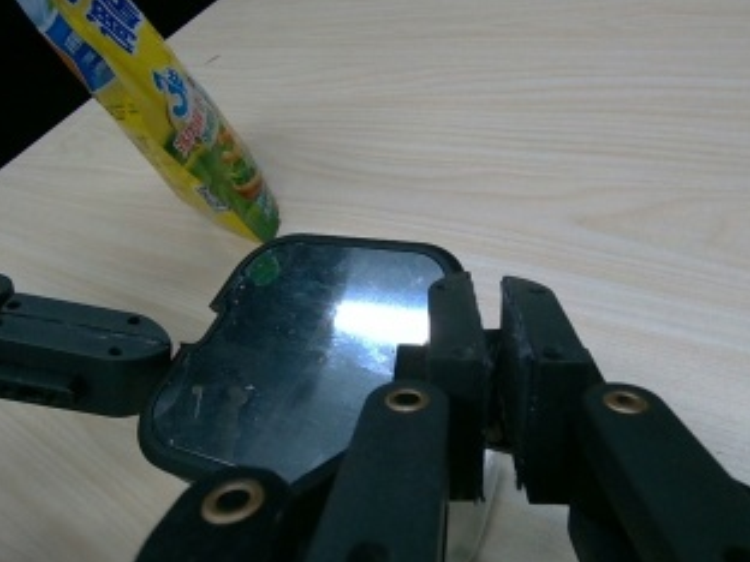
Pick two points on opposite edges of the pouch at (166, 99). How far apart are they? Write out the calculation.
Physical span ≈ 4.1 cm
Endpoints: (126, 132), (193, 77)
Span in pixels = √((193 − 126)² + (132 − 77)²) = 87 px
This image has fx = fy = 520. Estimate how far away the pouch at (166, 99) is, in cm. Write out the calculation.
Distance from the camera = focal length × physical span / span in pixels = 520 × 4.1 / 87 = 24.5 cm
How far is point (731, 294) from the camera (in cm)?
20.8
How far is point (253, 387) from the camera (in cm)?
10.5
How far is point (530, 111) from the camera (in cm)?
31.6
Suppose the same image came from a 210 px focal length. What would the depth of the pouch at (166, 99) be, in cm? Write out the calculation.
Distance from the camera = focal length × physical span / span in pixels = 210 × 4.1 / 87 = 9.9 cm
